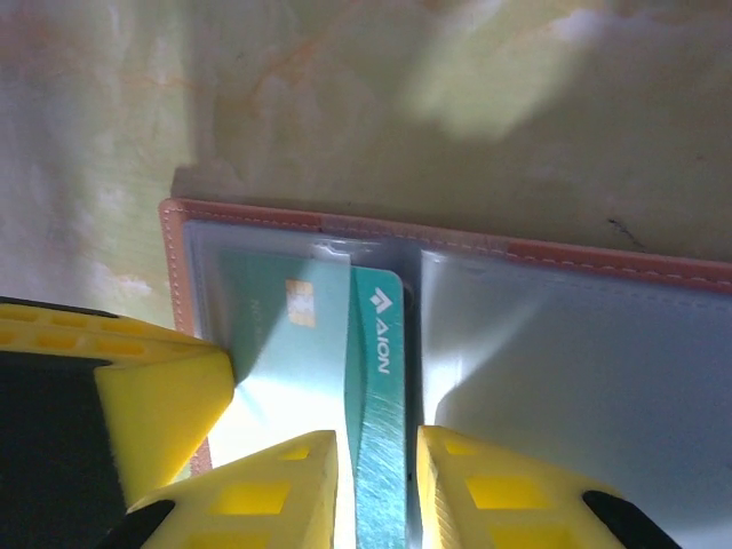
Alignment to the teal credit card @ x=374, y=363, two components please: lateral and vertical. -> left by 0.1 centimetres; up by 1.3 centimetres
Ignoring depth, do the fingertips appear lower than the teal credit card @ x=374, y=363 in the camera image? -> yes
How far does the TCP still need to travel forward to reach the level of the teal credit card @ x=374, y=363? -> 1.2 centimetres
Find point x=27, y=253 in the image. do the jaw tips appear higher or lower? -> lower
